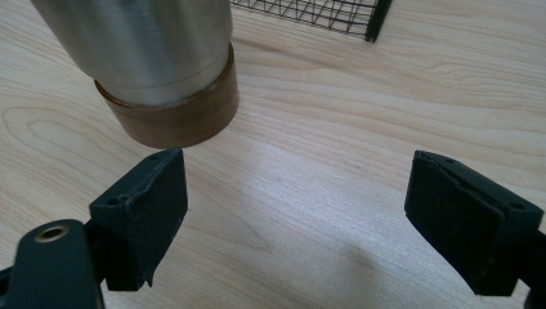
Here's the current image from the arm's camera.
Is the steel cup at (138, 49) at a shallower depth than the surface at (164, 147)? yes
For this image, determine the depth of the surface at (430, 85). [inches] ~6.9 in
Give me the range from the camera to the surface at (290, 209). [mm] ~129 mm
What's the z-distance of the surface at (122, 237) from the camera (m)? ~0.062 m
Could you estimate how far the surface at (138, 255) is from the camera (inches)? ~2.5 in
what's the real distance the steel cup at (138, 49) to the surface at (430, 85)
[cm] ~16.5 cm
